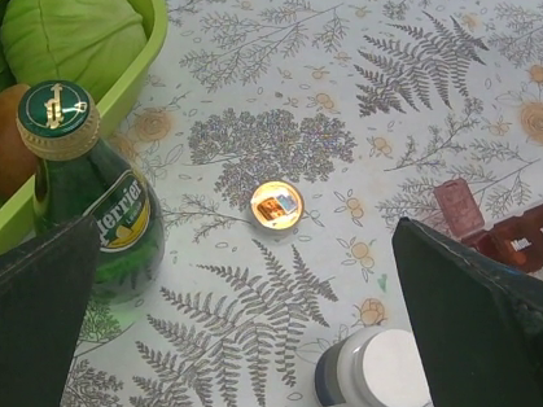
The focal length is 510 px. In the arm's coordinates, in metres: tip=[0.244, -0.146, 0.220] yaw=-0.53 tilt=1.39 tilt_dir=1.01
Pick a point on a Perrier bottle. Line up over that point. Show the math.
Perrier bottle: pixel (82, 178)
Where the gripper would land: (207, 350)
Offset right in the picture ≈ -0.062 m
Offset up in the picture ≈ 0.040 m
Picture right, in the arm's axes = (cos(yaw), sin(yaw)) = (cos(-0.53), sin(-0.53)) = (0.863, -0.506)
Picture up, in the arm's axes = (-sin(yaw), cos(yaw)) = (0.506, 0.863)
Move = offset right × picture right + offset up × picture up = -0.062 × (0.863, -0.506) + 0.040 × (0.506, 0.863) = (-0.033, 0.066) m
Target = tip + move = (0.244, -0.146) + (-0.033, 0.066) = (0.211, -0.080) m
Distance to move = √((-0.033)² + 0.066²) = 0.074 m
Lined up already (within 0.02 m)? 0.074 ≥ 0.02, so no
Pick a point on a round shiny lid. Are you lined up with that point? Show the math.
Round shiny lid: pixel (58, 119)
Where the gripper would land: (207, 350)
Offset right in the picture ≈ -0.065 m
Offset up in the picture ≈ 0.044 m
Picture right, in the arm's axes = (cos(yaw), sin(yaw)) = (cos(-0.53), sin(-0.53)) = (0.863, -0.506)
Picture up, in the arm's axes = (-sin(yaw), cos(yaw)) = (0.506, 0.863)
Move = offset right × picture right + offset up × picture up = -0.065 × (0.863, -0.506) + 0.044 × (0.506, 0.863) = (-0.034, 0.071) m
Target = tip + move = (0.244, -0.146) + (-0.034, 0.071) = (0.210, -0.075) m
Distance to move = √((-0.034)² + 0.071²) = 0.079 m
Lined up (within 0.02 m)? 0.079 ≥ 0.02, so no
